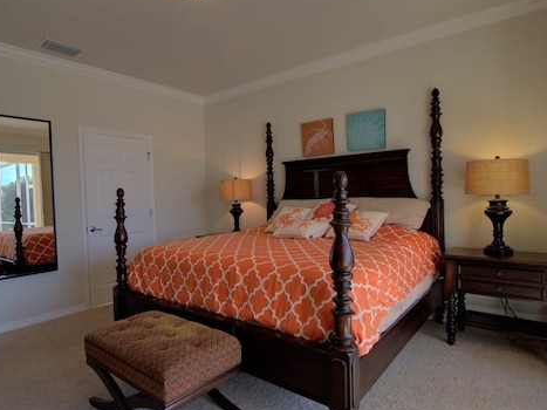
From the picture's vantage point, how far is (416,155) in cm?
360

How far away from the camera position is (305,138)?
4.27 m

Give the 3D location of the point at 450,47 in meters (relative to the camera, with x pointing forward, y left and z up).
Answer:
(3.39, -1.58, 1.42)

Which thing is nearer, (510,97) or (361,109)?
(510,97)

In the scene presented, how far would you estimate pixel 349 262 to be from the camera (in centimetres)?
165

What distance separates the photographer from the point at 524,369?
250 centimetres

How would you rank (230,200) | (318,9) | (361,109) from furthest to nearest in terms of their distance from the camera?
(230,200) → (361,109) → (318,9)

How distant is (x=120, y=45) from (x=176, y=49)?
53cm

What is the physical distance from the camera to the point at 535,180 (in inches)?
121

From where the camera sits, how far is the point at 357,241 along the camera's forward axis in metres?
2.92

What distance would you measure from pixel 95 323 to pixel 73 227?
110 cm

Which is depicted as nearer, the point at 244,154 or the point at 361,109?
the point at 361,109

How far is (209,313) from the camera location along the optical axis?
2.22 meters

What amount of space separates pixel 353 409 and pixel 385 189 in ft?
8.05

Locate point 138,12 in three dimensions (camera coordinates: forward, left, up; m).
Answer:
(2.81, 1.08, 1.53)

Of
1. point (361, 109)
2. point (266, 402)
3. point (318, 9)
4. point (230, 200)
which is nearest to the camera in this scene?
point (266, 402)

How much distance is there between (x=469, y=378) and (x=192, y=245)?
6.93ft

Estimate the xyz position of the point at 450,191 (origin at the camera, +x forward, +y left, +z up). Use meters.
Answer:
(3.43, -1.62, 0.12)

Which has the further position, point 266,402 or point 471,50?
point 471,50

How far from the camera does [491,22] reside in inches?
126

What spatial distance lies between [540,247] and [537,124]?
99 centimetres

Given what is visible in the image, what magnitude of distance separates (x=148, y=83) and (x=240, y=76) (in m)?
1.18

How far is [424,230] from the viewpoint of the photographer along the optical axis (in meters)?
3.43
